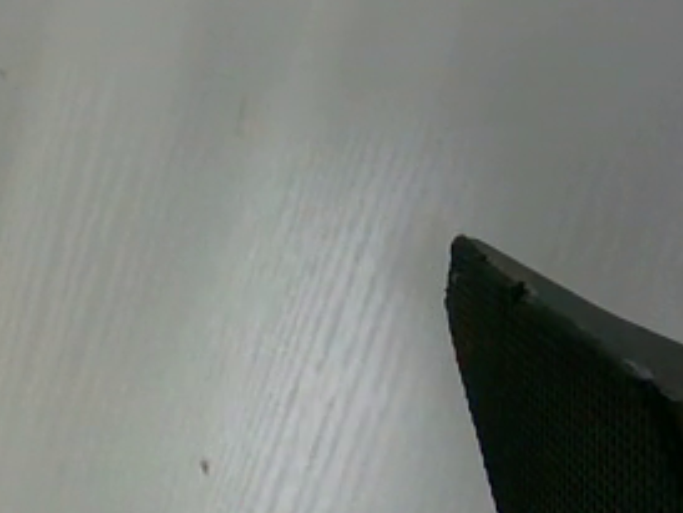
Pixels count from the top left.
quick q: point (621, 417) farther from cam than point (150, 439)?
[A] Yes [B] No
B
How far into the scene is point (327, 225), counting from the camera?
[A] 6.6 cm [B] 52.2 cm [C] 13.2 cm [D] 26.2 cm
D
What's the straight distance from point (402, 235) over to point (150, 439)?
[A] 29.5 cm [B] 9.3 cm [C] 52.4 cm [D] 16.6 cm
B
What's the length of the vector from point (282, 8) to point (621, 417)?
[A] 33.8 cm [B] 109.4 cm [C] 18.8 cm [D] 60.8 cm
C
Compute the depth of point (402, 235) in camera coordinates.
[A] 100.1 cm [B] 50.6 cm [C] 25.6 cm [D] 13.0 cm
C
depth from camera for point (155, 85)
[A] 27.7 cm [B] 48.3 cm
A
